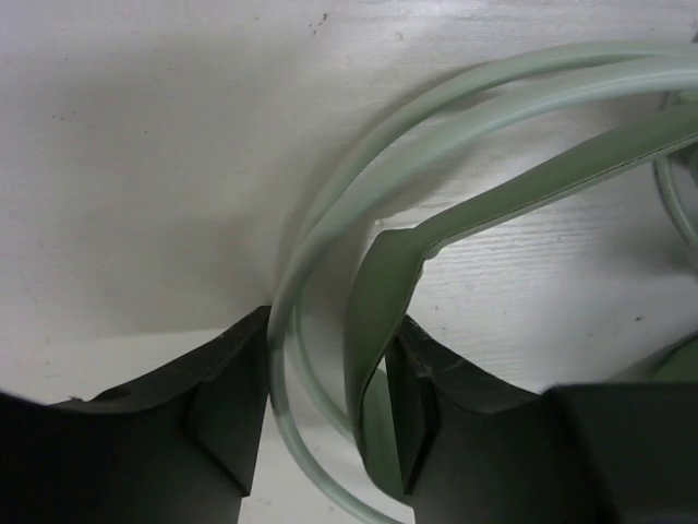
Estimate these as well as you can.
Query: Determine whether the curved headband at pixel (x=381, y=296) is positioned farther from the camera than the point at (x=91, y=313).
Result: no
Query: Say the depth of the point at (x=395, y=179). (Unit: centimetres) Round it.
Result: I'd estimate 13 cm.
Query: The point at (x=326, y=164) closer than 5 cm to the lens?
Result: no
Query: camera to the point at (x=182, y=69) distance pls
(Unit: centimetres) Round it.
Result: Roughly 11 cm from the viewpoint.
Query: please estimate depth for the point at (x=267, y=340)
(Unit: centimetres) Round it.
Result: Close to 14 cm.
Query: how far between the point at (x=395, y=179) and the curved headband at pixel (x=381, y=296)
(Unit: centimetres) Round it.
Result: About 4 cm, straight-line.
